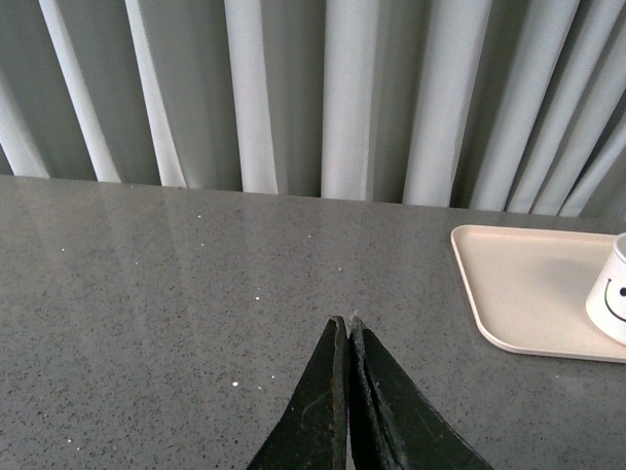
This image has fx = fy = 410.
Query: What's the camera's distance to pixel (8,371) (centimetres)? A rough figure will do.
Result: 36
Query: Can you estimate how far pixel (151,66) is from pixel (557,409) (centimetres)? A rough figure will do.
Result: 59
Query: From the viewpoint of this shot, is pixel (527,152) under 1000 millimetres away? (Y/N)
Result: Y.
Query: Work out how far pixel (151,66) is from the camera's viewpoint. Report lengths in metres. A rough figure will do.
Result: 0.54
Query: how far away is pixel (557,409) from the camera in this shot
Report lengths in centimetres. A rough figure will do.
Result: 34
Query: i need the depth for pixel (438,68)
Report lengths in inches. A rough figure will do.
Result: 21
